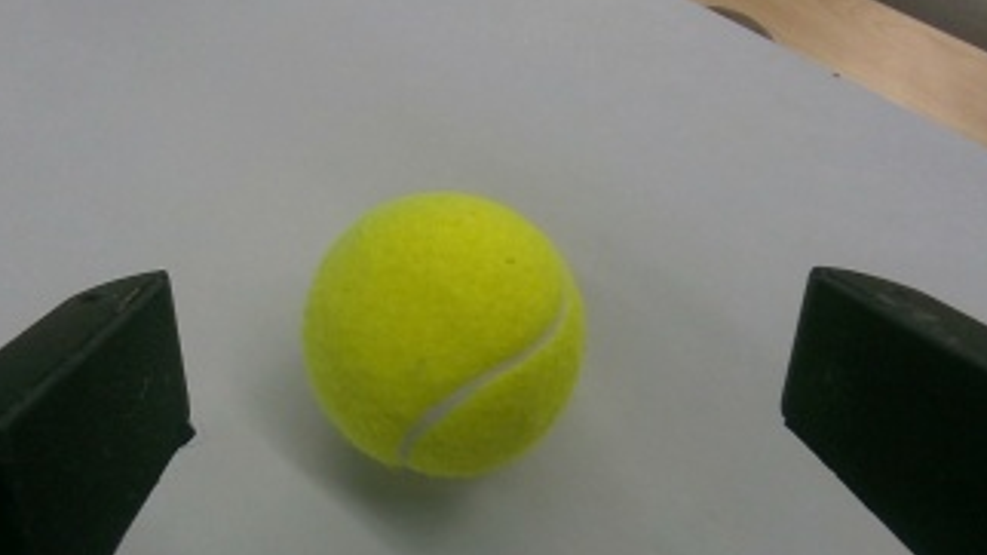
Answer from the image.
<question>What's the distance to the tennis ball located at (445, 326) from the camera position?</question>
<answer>Depth: 13.3 centimeters.</answer>
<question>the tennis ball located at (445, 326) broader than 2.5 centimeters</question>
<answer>yes</answer>
